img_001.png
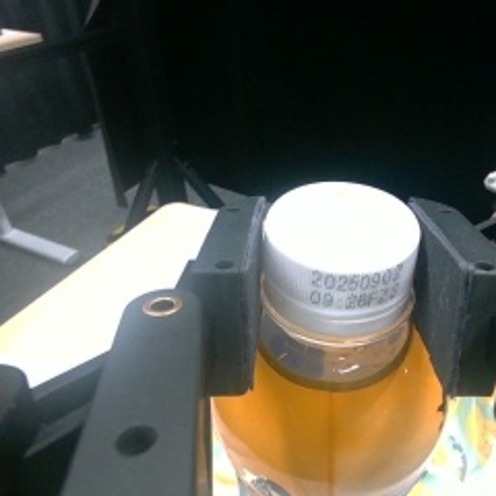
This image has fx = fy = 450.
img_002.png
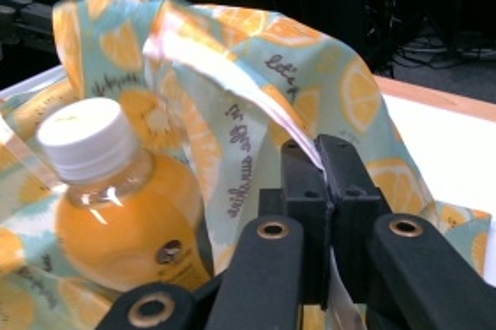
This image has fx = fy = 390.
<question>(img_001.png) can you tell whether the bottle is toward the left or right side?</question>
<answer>Right.</answer>
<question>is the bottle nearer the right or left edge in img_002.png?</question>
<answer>Left.</answer>
